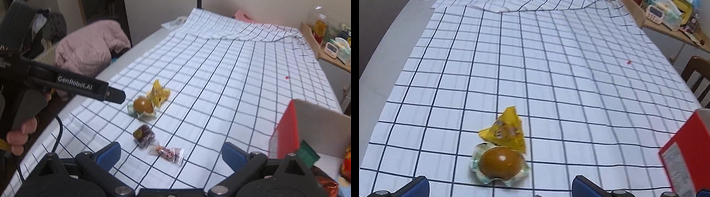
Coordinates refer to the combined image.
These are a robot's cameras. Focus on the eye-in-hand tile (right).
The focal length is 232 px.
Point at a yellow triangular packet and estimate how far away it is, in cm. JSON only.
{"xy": [505, 130], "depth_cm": 27.9}
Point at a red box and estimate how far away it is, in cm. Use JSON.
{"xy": [689, 173], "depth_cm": 24.9}
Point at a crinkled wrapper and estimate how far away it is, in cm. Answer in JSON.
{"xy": [500, 164], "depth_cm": 25.1}
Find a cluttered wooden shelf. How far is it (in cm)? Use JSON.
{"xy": [667, 7], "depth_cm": 70.5}
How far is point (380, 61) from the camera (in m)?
0.378
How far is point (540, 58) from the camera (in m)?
0.442
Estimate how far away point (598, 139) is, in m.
0.328
